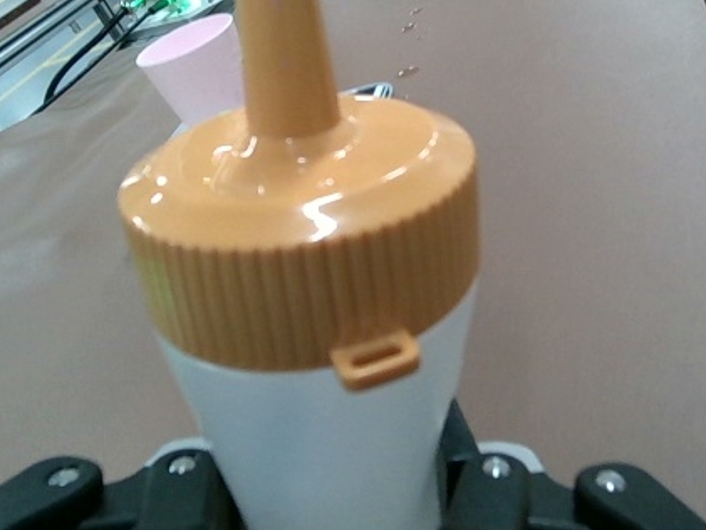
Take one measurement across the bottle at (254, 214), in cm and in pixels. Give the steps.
True size ≈ 4.3 cm
Opposite edges: (123, 214), (477, 214)
Size in pixels = 477 - 123 = 354 px
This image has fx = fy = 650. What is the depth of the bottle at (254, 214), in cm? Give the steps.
Depth = focal length · true size / size in pixels = 650 · 4.3 / 354 = 7.9 cm
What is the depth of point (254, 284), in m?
0.073
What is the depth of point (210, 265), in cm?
7.2
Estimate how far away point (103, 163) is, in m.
0.669
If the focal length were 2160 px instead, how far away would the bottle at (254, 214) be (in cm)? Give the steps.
Depth = focal length · true size / size in pixels = 2160 · 4.3 / 354 = 26.2 cm
